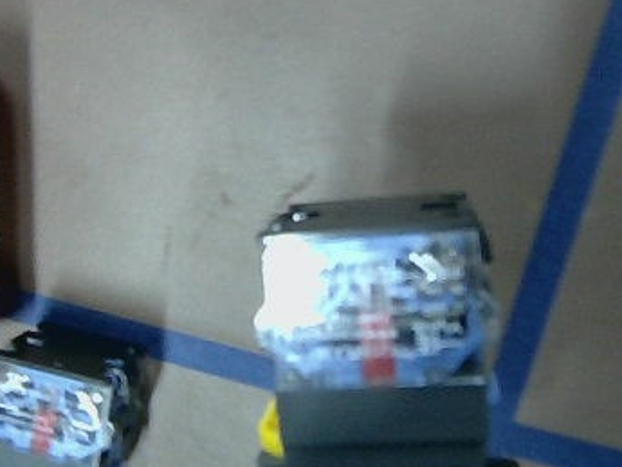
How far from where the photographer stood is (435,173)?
214 mm

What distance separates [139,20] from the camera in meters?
0.218

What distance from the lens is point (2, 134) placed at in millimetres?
232

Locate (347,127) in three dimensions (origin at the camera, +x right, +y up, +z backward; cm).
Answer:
(0.9, 2.8, -21.5)

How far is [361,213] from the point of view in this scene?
135mm

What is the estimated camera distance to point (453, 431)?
126 millimetres

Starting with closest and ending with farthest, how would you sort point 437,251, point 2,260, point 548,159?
point 437,251 < point 548,159 < point 2,260

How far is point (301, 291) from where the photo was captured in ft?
0.409

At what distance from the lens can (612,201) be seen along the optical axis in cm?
20.9

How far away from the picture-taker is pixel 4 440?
0.724 ft

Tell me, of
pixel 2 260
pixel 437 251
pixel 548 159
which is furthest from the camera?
pixel 2 260

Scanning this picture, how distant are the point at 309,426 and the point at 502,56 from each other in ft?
0.381

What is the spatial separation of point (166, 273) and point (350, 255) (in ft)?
0.391

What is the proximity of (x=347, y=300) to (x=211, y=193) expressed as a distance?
0.356 ft

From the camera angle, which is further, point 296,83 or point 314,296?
point 296,83

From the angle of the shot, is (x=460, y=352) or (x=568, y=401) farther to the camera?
(x=568, y=401)

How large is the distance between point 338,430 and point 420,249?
30 mm

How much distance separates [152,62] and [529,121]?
9.9 centimetres

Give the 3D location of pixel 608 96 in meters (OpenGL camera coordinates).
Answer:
(0.074, 0.034, -0.203)

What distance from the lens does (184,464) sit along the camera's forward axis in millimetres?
248

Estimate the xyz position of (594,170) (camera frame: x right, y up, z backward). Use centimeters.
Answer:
(7.1, 1.6, -20.8)

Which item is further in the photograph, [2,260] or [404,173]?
[2,260]

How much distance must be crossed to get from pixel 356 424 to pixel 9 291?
14.9 cm
